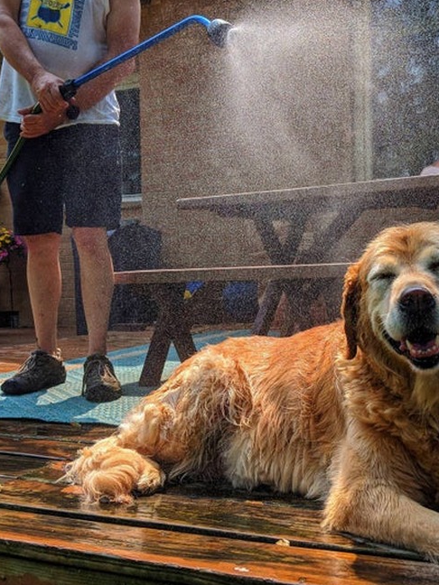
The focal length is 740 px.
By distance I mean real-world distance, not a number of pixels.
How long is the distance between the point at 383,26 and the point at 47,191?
13.5 feet

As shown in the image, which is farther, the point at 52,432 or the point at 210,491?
the point at 52,432

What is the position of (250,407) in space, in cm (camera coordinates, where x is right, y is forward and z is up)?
(10, 236, -37)

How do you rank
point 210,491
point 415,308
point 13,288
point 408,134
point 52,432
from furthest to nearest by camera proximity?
1. point 13,288
2. point 408,134
3. point 52,432
4. point 210,491
5. point 415,308

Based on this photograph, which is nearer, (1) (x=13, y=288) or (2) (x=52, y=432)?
(2) (x=52, y=432)

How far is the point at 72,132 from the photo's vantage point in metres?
3.50

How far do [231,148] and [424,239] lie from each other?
547 centimetres

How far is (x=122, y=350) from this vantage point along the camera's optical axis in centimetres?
563

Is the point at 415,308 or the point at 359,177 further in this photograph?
the point at 359,177

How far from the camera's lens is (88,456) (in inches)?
88.1

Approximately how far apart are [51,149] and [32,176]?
0.16 m

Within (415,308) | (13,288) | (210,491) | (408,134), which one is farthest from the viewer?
(13,288)

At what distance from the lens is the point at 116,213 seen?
3.58 metres

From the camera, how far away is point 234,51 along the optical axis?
291 inches

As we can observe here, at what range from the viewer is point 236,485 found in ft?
7.35

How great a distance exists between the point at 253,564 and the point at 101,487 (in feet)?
2.28

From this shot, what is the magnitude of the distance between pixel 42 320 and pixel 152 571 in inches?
94.6

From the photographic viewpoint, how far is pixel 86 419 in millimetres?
3128

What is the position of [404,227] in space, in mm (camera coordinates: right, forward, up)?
(503, 1968, 178)

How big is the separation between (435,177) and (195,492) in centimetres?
195

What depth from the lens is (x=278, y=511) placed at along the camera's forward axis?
1927mm

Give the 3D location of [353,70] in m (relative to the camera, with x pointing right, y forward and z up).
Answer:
(1.20, 6.47, 1.98)

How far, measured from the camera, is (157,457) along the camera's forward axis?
2355 mm
